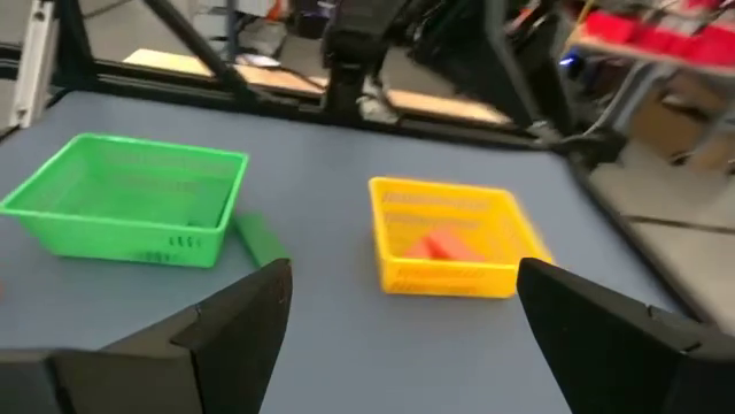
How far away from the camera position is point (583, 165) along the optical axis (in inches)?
23.24

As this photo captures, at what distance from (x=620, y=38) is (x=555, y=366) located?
2.784 meters

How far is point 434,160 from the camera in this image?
0.528 m

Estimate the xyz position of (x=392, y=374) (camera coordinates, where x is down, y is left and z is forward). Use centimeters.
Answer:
(12.0, -1.8, 27.2)

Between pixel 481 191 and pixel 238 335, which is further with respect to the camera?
pixel 481 191

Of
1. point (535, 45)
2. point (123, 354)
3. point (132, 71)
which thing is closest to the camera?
point (123, 354)

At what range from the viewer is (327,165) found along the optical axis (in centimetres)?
46.6

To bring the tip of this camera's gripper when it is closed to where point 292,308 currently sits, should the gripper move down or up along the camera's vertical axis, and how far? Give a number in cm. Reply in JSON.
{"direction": "down", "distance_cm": 6.1}

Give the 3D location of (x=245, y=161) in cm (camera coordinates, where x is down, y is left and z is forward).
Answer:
(-4.4, 11.3, 34.3)

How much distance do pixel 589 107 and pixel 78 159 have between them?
11.691ft

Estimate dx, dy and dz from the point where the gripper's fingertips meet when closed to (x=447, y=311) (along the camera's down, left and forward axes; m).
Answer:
(0.070, -0.059, 0.217)

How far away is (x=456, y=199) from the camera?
1.266ft

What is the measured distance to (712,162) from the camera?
293.9 centimetres

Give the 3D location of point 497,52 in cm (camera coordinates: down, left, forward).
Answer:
(-9.2, -7.6, 21.7)

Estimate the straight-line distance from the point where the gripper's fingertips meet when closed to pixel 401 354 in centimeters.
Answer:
20.0

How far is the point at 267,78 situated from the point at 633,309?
0.625m

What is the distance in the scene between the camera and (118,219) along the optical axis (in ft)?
1.092

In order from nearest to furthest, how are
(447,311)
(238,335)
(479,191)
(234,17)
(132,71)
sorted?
(238,335) → (447,311) → (479,191) → (132,71) → (234,17)

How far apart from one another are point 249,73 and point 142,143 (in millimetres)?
328

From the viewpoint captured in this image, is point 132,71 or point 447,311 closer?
point 447,311

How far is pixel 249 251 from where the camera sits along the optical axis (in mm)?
335

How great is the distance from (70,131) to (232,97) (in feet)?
0.633

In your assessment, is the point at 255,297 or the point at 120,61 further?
the point at 120,61

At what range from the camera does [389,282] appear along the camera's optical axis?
0.315 metres

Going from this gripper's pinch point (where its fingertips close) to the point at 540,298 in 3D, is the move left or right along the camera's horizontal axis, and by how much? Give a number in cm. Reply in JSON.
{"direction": "right", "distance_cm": 3.3}

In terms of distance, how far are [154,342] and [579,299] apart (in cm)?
8.2

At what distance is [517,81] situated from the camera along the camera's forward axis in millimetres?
218
